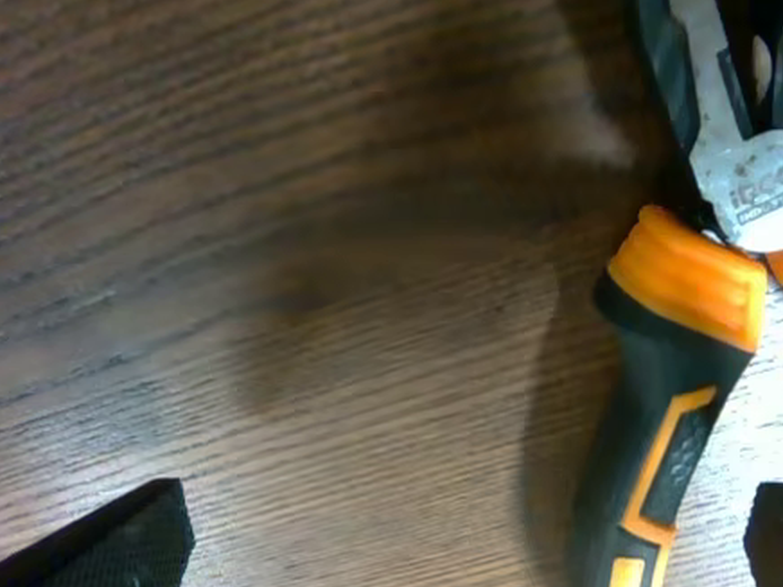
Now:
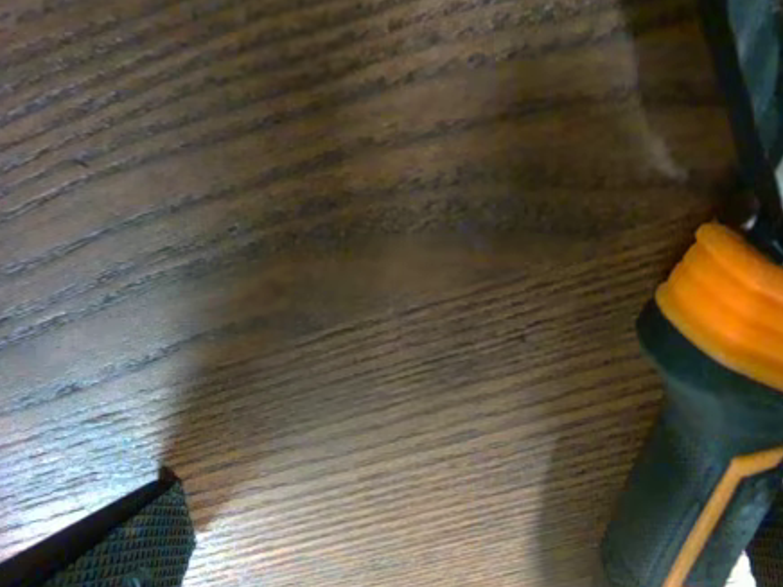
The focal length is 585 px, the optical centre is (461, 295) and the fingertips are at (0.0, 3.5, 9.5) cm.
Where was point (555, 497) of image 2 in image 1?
[534, 453]
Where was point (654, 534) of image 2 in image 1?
[614, 472]
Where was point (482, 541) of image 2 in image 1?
[471, 496]
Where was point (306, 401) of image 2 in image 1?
[317, 368]
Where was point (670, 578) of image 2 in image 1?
[629, 508]
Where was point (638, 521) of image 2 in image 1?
[601, 465]
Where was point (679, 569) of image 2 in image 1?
[636, 499]
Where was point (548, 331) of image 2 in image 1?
[522, 301]
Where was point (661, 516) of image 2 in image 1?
[619, 455]
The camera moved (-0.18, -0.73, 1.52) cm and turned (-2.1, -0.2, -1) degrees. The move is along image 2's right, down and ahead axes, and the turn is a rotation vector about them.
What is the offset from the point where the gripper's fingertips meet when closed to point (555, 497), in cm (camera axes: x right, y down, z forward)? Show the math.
In image 1: (534, 453)
Lens distortion: small
With the camera's turn undone = (534, 453) rotated by (2.1, 0.2, 1) degrees = (533, 432)
Shift in y = 432 - 497 = -65 px
Pixels from centre = 432 - 295 = 137 px
Depth = (focal length * move down - pixels from centre * move ahead) / shift = (585 * (-0.73) - 137 * 1.52) / (-65) = (-427.05 - 208.24) / (-65) = -635.29 / (-65) = 9.8 cm
Right of the camera = (x - centre x) * depth / focal length = (555 - 461) * 9.8 / 585 = 1.6 cm
Down from the camera = (y - centre y) * depth / focal length = (497 - 295) * 9.8 / 585 = 3.4 cm
Offset = (right, down, depth) - fingertips = (1.6, 3.4, 9.8) - (0.0, 3.5, 9.5) = (1.6, -0.1, 0.3) cm
Between the fingers? yes
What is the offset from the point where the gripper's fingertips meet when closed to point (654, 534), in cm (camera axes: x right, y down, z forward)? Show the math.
In image 1: (614, 472)
Lens distortion: small
With the camera's turn undone = (614, 472) rotated by (2.1, 0.2, 1) degrees = (612, 452)
Shift in y = 452 - 534 = -82 px
Pixels from centre = 452 - 295 = 157 px
Depth = (focal length * move down - pixels from centre * move ahead) / shift = (585 * (-0.73) - 157 * 1.52) / (-82) = (-427.05 - 238.64) / (-82) = -665.69 / (-82) = 8.1 cm
Right of the camera = (x - centre x) * depth / focal length = (654 - 461) * 8.1 / 585 = 2.7 cm
Down from the camera = (y - centre y) * depth / focal length = (534 - 295) * 8.1 / 585 = 3.3 cm
Offset = (right, down, depth) - fingertips = (2.7, 3.3, 8.1) - (0.0, 3.5, 9.5) = (2.7, -0.2, -1.4) cm
Between the fingers? maybe
